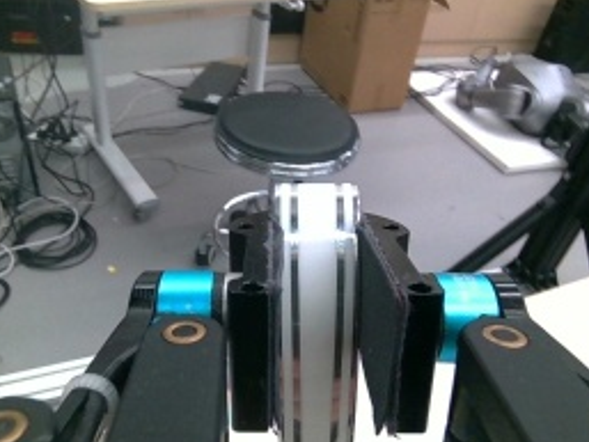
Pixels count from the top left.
Find which of the black stool at x=285, y=133 and the whisk handle at x=312, y=337 lies farther from the camera. Answer: The black stool.
Is the cardboard box at x=370, y=28 more distant from the camera than 2.6 m? Answer: nope
Range to the surface at x=72, y=241 (m)? Answer: Depth: 1.32 m.
The surface at x=360, y=129 farther than the surface at x=189, y=166 by (m)? Answer: It's 0.38 m farther away.
